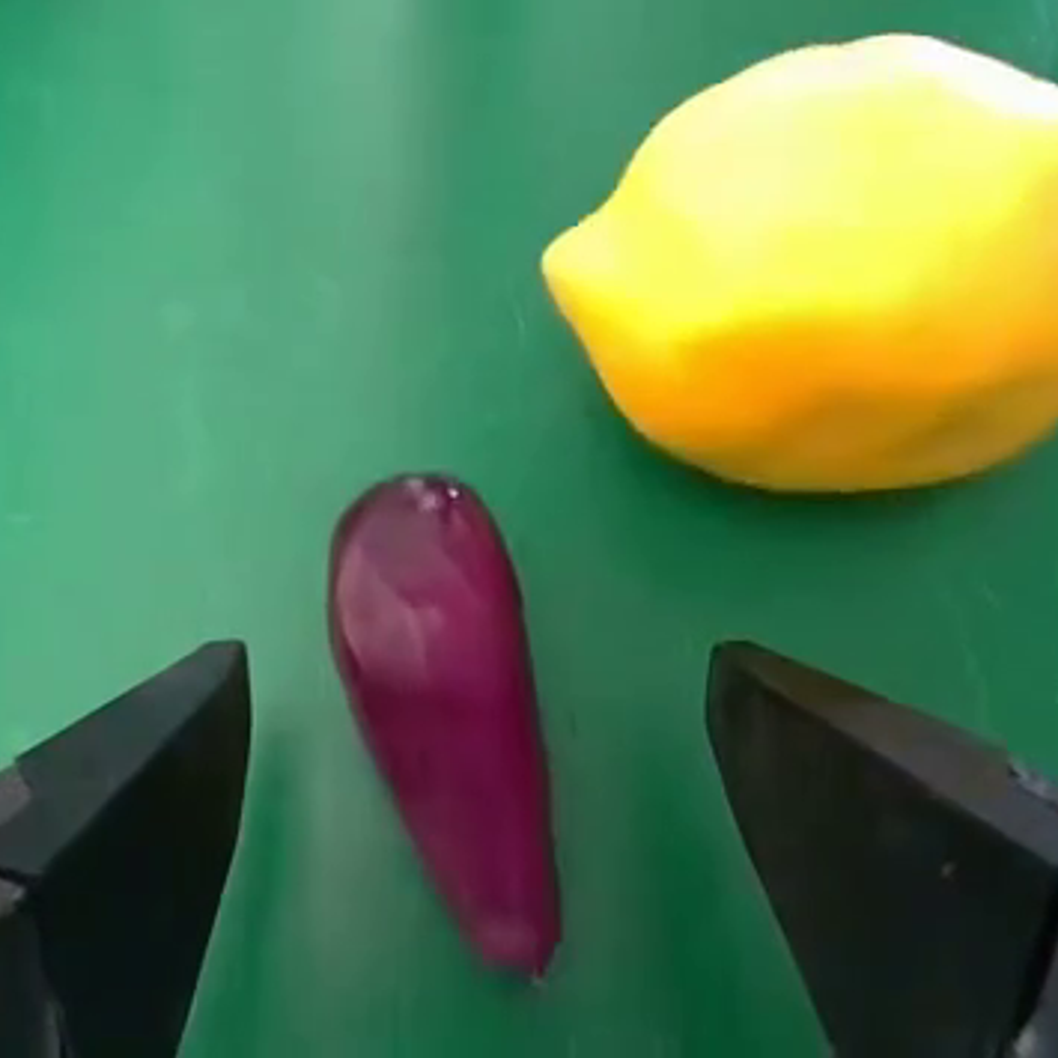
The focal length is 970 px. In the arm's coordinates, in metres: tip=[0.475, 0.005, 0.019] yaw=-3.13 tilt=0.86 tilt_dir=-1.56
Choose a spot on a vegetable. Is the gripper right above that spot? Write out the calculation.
Vegetable: at (448, 707)
Going straight down, the gripper lands at: (485, 702)
Gap right in the image: about -0.004 m
Gap up in the image: about -0.001 m
Image right, in the arm's axes = (cos(yaw), sin(yaw)) = (cos(-3.13), sin(-3.13)) = (-1.000, -0.012)
Image up, in the arm's axes = (-sin(yaw), cos(yaw)) = (0.012, -1.000)
Move = gap right * image right + gap up * image up = -0.004 * (-1.000, -0.012) + (-0.001) * (0.012, -1.000) = (0.004, 0.001) m
Goal = tip + move = (0.475, 0.005) + (0.004, 0.001) = (0.479, 0.006) m
Length of the move = sqrt(0.004^2 + 0.001^2) = 0.004 m
Lined up (within 0.02 m)? 0.004 < 0.02, so yes
